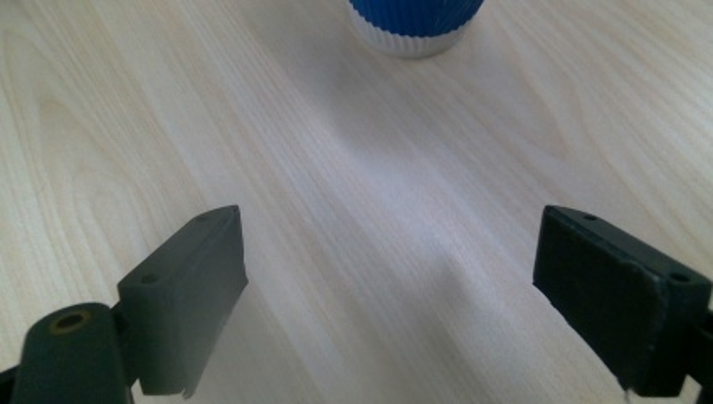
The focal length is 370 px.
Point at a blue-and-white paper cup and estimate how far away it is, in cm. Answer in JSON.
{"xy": [412, 29], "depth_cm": 14.4}
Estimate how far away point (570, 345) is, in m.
0.13
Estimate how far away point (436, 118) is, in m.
0.15
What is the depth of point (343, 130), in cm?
15.3
